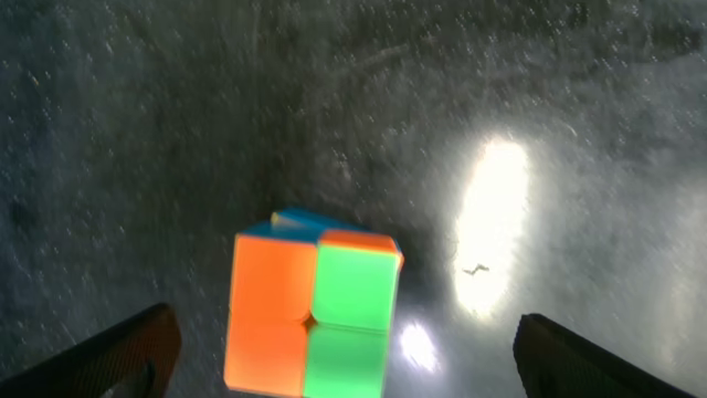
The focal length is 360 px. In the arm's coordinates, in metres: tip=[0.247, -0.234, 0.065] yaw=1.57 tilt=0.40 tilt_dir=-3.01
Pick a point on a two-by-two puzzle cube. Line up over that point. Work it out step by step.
Two-by-two puzzle cube: pixel (313, 321)
Going straight down, the gripper lands at: (354, 299)
Gap right in the image ≈ -0.013 m
Gap up in the image ≈ -0.008 m
Image right, in the arm's axes = (cos(yaw), sin(yaw)) = (cos(1.57), sin(1.57)) = (0.001, 1.000)
Image up, in the arm's axes = (-sin(yaw), cos(yaw)) = (-1.000, 0.001)
Move = gap right * image right + gap up * image up = -0.013 * (0.001, 1.000) + (-0.008) * (-1.000, 0.001) = (0.008, -0.013) m
Target = tip + move = (0.247, -0.234) + (0.008, -0.013) = (0.255, -0.247) m
Distance to move = sqrt(0.008^2 + (-0.013)^2) = 0.015 m
Lined up already (within 0.02 m)? 0.015 < 0.02, so yes
